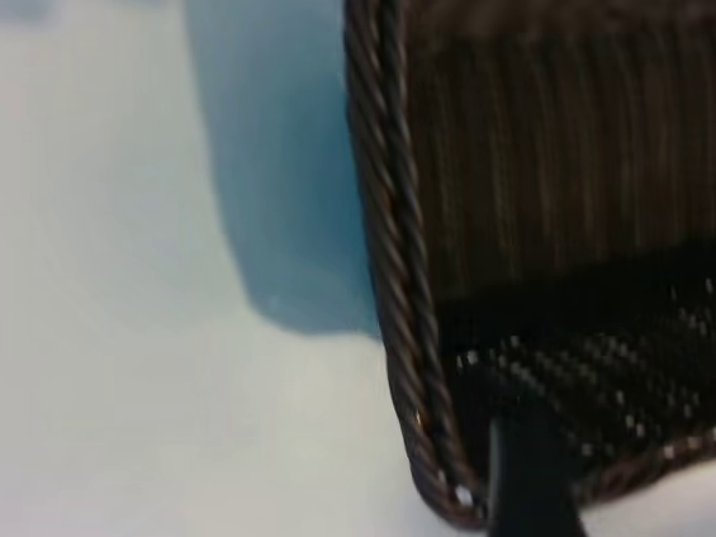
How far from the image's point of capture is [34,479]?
0.281m

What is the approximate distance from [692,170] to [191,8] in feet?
0.933

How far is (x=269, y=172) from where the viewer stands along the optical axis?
281 mm

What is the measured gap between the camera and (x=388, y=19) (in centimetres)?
20.1

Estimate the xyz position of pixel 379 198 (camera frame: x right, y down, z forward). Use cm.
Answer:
(0.7, -2.3, 21.0)

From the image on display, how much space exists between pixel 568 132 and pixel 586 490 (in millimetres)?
177

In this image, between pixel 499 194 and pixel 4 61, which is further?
pixel 499 194

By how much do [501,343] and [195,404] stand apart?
0.495 feet

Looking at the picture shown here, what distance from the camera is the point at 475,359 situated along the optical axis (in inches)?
12.52

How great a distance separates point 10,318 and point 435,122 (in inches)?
7.87

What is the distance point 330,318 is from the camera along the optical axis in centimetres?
31.0

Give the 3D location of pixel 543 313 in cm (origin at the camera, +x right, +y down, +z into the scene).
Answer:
(10.0, 2.4, 35.7)

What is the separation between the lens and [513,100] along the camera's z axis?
0.321 m

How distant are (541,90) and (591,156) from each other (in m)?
0.048

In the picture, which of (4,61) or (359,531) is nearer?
(4,61)

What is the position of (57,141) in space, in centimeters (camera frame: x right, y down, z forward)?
(-11.4, -4.8, 25.0)

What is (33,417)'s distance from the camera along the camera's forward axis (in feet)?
0.898

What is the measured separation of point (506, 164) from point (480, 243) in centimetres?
4.2

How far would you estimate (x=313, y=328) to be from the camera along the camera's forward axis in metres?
0.308

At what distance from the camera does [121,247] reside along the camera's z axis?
0.879 feet
